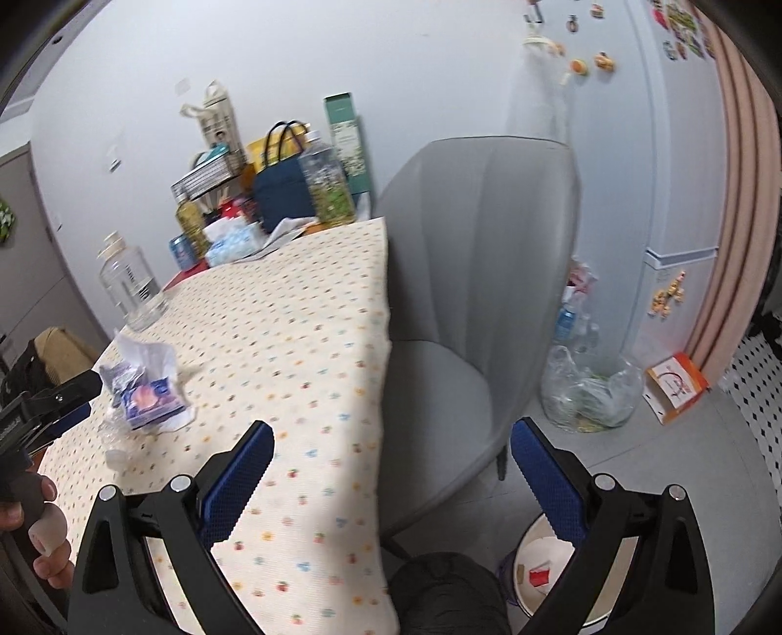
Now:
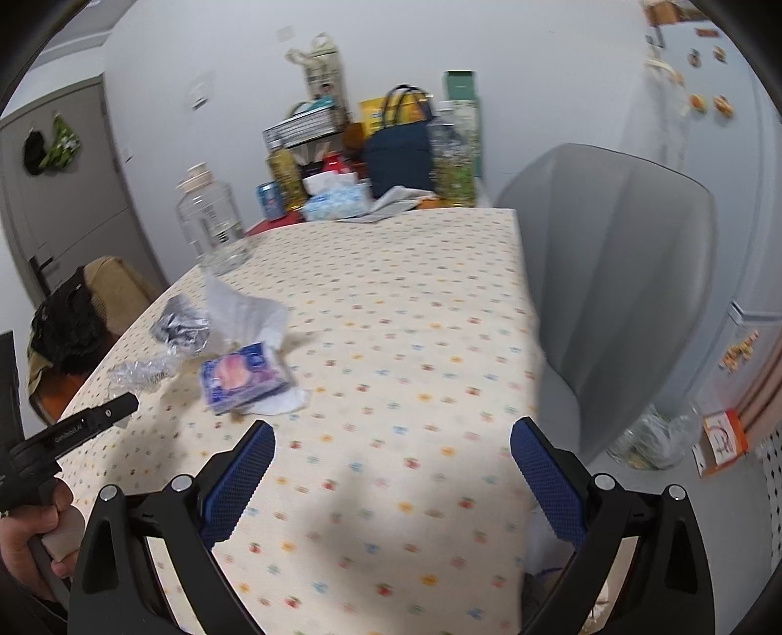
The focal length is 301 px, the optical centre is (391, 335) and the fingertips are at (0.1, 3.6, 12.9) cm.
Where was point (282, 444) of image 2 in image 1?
[180, 450]
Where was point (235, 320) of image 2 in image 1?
[143, 363]
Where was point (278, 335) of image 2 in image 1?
[174, 369]
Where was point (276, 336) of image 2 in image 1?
[173, 371]
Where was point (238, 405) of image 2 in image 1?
[150, 422]
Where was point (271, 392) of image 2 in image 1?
[173, 412]
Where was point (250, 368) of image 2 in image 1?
[157, 395]
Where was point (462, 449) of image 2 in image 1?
[293, 431]
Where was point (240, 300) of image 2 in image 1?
[141, 347]
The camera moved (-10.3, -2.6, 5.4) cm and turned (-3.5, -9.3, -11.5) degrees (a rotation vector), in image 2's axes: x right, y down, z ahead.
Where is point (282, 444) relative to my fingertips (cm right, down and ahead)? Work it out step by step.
Same point in image 1: (180, 450)
Lens distortion: too large to triangulate
Estimated depth ≈ 21.2 cm
Right of the camera ≈ -8.5 cm
Down from the camera ≈ 8.5 cm
From the fingertips = (right, down, depth) − fingertips = (-8.5, 8.5, 21.2) − (0.1, 3.6, 12.9) = (-8.6, 4.9, 8.3) cm
Between the fingers? no
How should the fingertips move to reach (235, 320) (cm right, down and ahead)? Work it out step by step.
Same point in image 1: (143, 363)
Lens distortion: too large to triangulate
Estimated depth ≈ 26.8 cm
Right of the camera ≈ -15.4 cm
Down from the camera ≈ -1.4 cm
From the fingertips = (right, down, depth) − fingertips = (-15.4, -1.4, 26.8) − (0.1, 3.6, 12.9) = (-15.5, -5.0, 13.9) cm
Between the fingers? no
